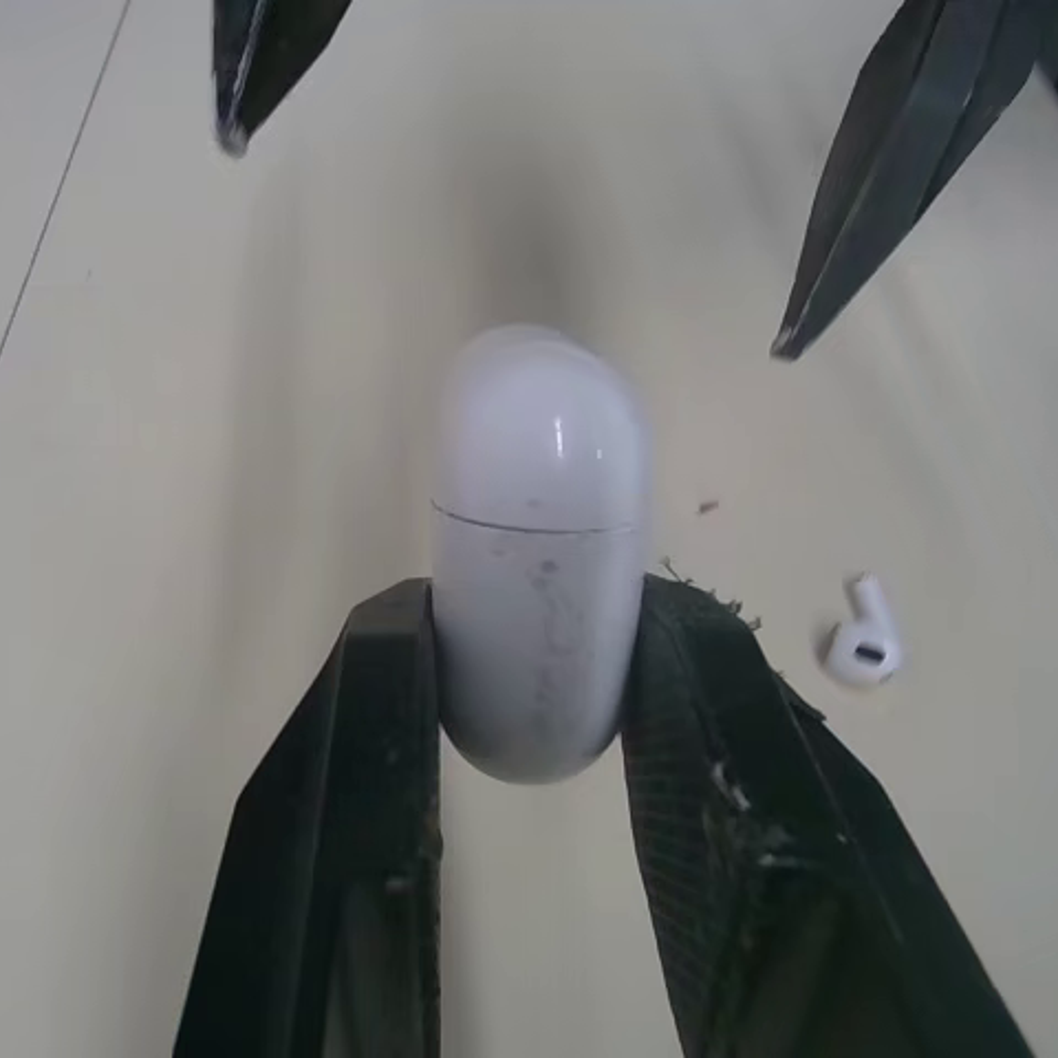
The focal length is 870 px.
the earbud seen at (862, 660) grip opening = 1.4 centimetres.
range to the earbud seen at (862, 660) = 21.4 centimetres.
